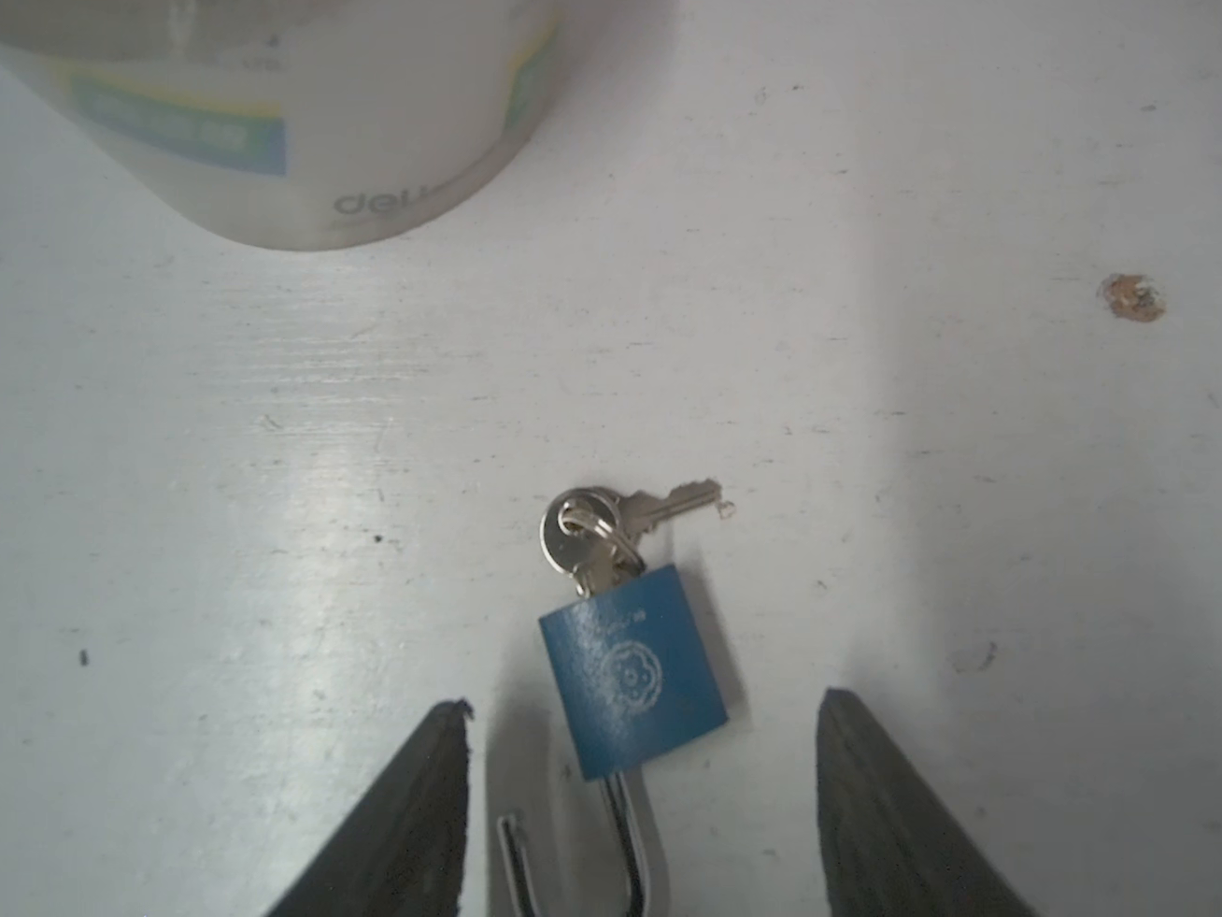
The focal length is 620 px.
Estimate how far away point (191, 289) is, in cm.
13.0
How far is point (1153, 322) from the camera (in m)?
0.12
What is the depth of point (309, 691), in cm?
10.8
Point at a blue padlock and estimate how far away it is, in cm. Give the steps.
Location: (627, 650)
Edges: (561, 697), (703, 648)
Size in the image = √((703 - 561)² + (697 - 648)²) = 150 px
Actual size ≈ 2.4 cm
Distance = focal length · actual size / size in the image = 620 · 2.4 / 150 = 9.9 cm
